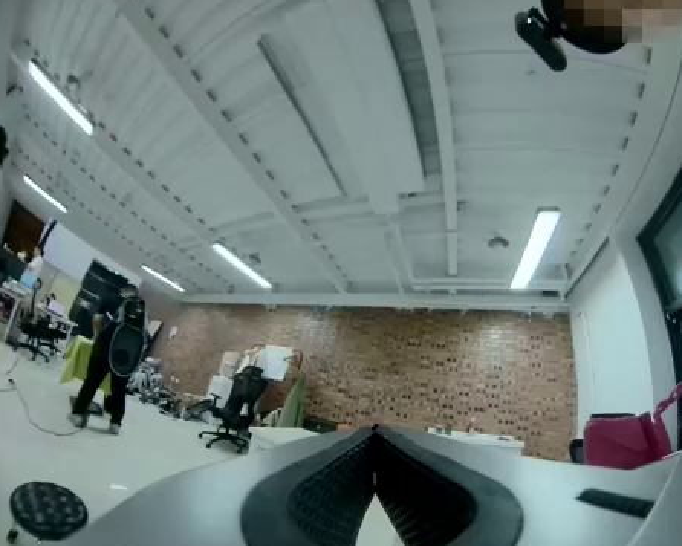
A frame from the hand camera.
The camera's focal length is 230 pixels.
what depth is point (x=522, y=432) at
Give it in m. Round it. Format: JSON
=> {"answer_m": 1.7}
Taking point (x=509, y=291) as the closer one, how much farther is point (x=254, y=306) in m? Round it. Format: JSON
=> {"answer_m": 2.0}
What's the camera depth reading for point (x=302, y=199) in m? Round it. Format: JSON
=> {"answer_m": 2.6}
